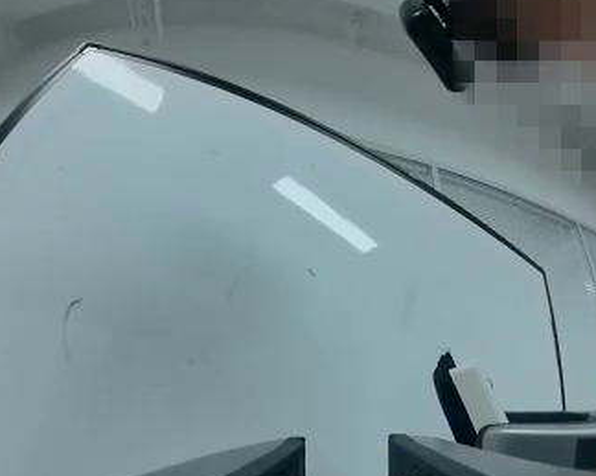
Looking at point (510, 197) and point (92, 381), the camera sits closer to point (92, 381).
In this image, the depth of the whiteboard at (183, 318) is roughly 251 mm.
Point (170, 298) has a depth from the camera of 255 mm.
